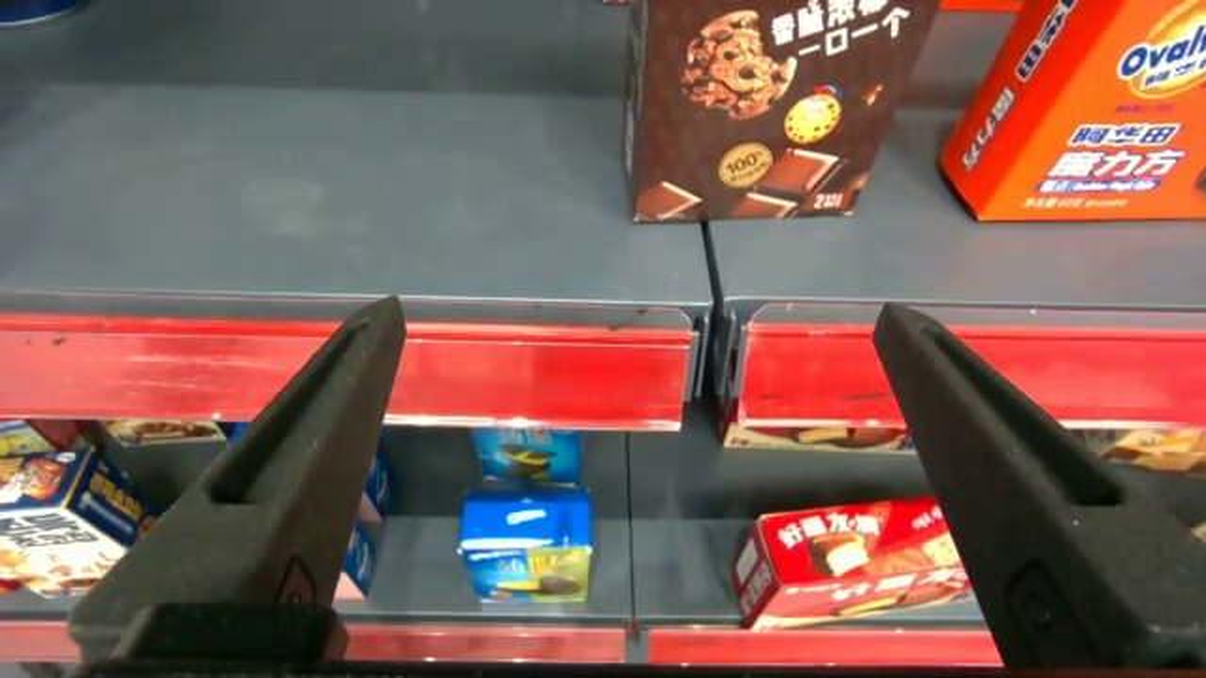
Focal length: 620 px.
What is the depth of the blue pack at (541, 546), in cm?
46.5
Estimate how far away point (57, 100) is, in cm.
29.7
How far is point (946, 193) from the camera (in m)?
0.26
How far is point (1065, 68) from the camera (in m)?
0.20
